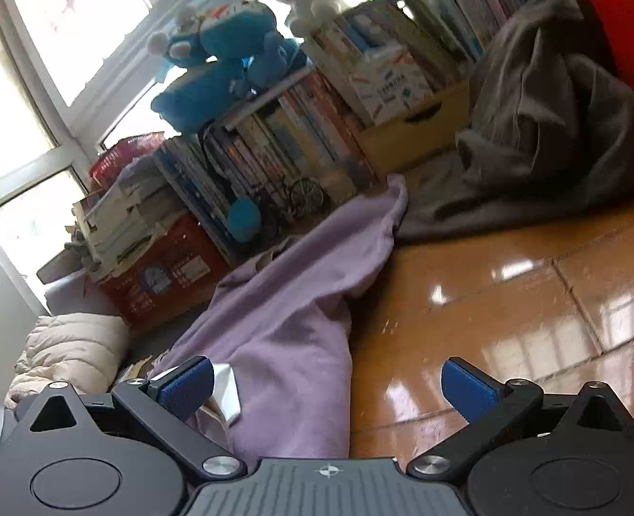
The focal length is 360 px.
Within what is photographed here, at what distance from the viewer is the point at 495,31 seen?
464 mm

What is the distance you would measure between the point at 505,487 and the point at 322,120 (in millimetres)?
642

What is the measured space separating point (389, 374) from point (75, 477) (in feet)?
0.675

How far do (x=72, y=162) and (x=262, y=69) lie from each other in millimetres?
697

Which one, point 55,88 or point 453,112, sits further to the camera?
point 55,88

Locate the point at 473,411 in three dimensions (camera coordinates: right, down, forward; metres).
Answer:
(0.050, 0.049, 0.099)

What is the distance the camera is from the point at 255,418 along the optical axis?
0.228 metres

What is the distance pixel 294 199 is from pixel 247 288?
28.5 cm

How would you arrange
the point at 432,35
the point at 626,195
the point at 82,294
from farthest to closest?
the point at 82,294 → the point at 432,35 → the point at 626,195

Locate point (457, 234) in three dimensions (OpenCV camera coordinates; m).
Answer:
(0.130, -0.023, 0.314)

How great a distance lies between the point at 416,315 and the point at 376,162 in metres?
0.399

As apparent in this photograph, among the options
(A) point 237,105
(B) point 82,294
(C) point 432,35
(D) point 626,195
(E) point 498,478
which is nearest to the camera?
(E) point 498,478

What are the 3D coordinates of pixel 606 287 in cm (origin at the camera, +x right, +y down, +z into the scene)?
(17.4, 1.5, 16.4)

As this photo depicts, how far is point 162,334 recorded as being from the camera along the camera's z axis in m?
0.598

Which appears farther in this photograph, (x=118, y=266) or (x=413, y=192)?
(x=118, y=266)

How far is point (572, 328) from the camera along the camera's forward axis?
16.1 centimetres

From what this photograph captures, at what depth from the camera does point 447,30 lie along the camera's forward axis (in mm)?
507

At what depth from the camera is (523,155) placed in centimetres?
25.0

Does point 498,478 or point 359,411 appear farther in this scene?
point 359,411

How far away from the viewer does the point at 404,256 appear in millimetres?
343

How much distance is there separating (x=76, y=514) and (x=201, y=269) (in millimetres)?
739

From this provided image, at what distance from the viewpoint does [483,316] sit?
216 mm

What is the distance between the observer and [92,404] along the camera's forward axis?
74mm
